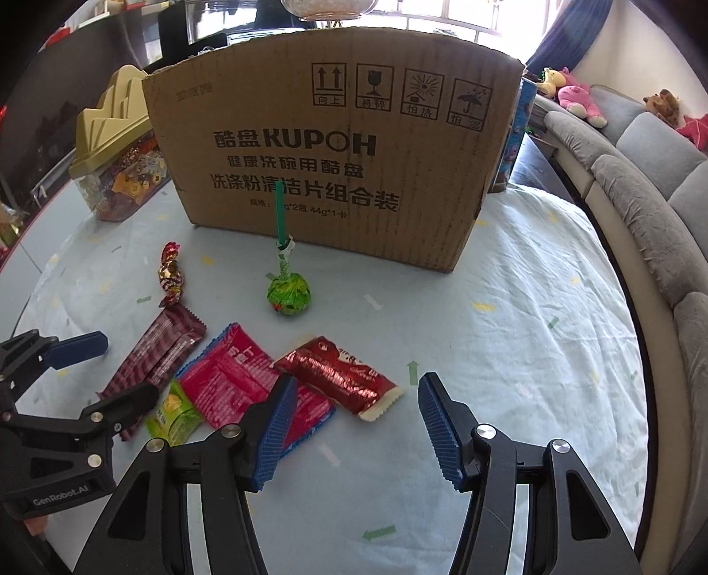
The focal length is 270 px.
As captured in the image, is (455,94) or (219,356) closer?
(455,94)

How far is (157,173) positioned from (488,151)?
1.193 ft

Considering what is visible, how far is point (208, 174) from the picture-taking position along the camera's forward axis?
0.518 ft

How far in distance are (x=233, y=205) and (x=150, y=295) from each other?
99 mm

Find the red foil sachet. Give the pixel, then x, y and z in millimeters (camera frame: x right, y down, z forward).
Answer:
(340, 376), at (-8, 33, 124)

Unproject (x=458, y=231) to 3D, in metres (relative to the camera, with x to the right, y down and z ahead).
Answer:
(0.060, -0.044, 0.152)

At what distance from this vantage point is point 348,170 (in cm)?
13.7

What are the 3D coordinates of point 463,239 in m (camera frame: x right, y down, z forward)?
(0.066, -0.040, 0.157)

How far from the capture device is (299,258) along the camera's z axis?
0.192 m

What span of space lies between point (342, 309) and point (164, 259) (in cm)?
14.7

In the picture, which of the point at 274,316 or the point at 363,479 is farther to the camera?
the point at 274,316

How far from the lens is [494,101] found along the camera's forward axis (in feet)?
0.269

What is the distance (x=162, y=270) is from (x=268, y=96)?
0.140 metres

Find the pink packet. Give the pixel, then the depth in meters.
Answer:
[248, 380], 0.126 meters

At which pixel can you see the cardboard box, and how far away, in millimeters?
(336, 146), 125 millimeters

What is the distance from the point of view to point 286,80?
96mm

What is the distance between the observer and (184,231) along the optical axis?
212 mm

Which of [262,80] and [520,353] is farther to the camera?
[520,353]

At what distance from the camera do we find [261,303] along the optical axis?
170mm

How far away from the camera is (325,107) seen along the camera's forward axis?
0.350 ft
